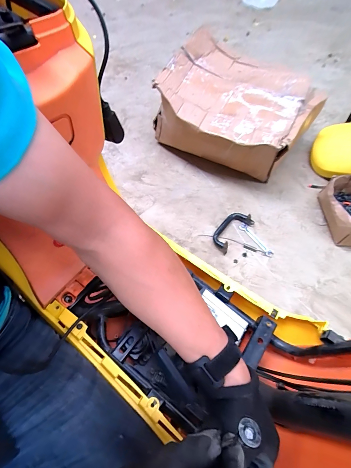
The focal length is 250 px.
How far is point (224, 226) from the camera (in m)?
0.767
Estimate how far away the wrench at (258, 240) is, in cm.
77.5
